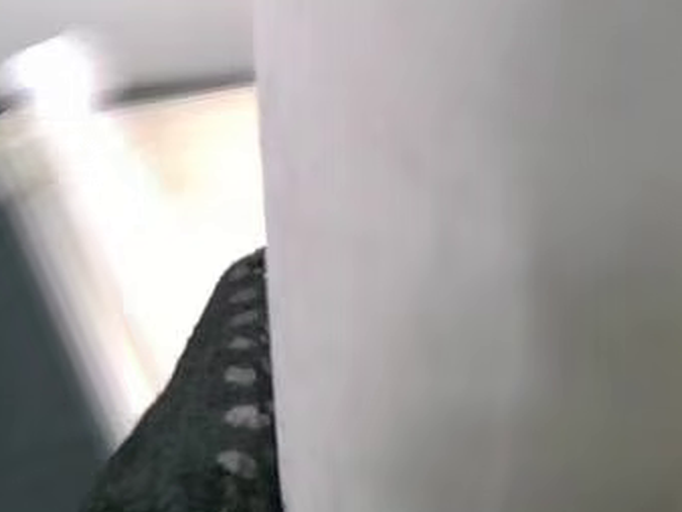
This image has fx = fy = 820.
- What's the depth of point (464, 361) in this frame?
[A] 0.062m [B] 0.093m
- A
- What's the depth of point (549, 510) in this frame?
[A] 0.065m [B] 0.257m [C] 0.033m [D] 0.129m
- A
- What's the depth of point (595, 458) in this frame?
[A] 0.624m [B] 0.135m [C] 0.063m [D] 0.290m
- C
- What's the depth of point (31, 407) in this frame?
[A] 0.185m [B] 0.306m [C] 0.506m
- B
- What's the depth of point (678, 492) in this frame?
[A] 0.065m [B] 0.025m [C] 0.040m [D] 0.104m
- A
